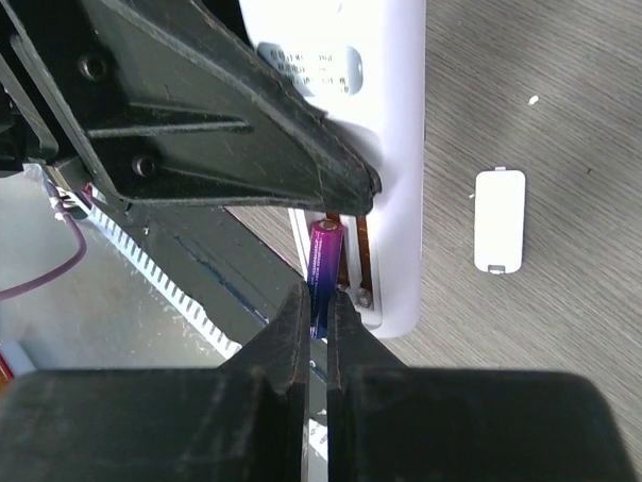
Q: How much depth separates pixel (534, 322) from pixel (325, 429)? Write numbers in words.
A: Ten centimetres
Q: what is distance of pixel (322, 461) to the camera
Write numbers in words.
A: Thirty-six centimetres
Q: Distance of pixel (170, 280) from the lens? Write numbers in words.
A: Forty-one centimetres
